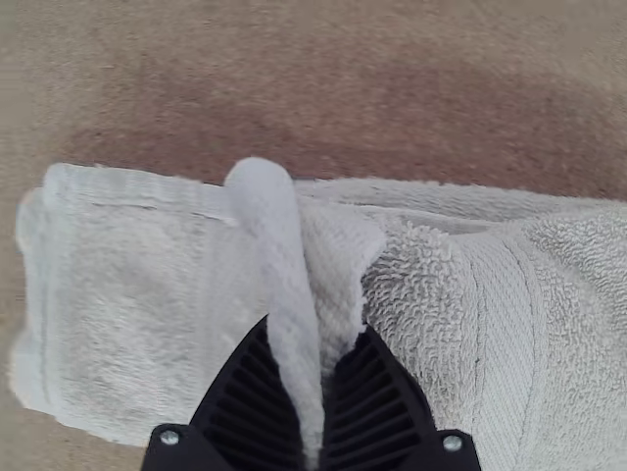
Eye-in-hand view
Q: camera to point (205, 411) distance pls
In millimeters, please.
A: 103 millimeters
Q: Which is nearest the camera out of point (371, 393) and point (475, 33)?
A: Point (371, 393)
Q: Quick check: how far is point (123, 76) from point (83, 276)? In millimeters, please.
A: 78 millimeters
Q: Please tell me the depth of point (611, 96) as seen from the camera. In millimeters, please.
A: 188 millimeters
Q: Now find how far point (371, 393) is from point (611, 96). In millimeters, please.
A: 164 millimeters
